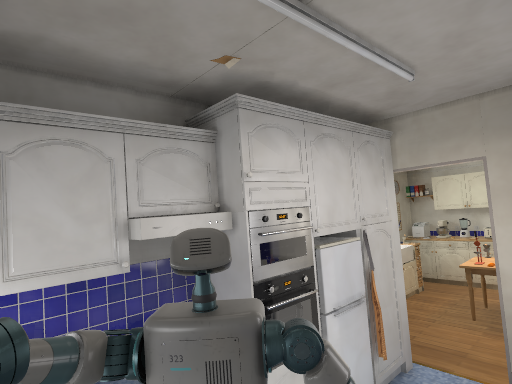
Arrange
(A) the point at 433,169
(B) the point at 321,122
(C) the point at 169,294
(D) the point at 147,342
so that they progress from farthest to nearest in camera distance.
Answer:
(A) the point at 433,169 → (B) the point at 321,122 → (C) the point at 169,294 → (D) the point at 147,342

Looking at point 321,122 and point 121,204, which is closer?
point 121,204

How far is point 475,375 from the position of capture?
303.0 cm

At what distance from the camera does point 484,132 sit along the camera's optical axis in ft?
9.10

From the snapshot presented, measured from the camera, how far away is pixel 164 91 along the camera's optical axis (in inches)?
87.74

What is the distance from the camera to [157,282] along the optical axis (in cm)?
214.3

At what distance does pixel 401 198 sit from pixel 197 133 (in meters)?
6.09

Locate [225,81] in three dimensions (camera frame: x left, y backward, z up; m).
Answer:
(0.207, -2.136, 0.748)

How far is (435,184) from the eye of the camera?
653.3 centimetres

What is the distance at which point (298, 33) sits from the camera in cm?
161.3

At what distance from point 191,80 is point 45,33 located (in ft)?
2.72

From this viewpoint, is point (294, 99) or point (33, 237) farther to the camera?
point (294, 99)

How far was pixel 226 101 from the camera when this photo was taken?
202.8 centimetres

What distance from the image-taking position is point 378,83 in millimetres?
2379

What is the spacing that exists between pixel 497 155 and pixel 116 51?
3025mm

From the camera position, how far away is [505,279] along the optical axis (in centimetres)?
268.0

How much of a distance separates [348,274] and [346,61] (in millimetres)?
1622

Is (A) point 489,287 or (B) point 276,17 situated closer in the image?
(B) point 276,17

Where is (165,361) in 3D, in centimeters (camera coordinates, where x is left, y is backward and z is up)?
(21.5, -75.0, -40.3)

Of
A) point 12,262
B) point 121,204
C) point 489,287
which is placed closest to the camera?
point 12,262

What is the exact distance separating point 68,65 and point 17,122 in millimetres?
506

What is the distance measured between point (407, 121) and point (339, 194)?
1.29 m

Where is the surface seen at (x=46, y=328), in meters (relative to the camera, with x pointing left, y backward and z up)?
(1.133, -1.706, -0.738)
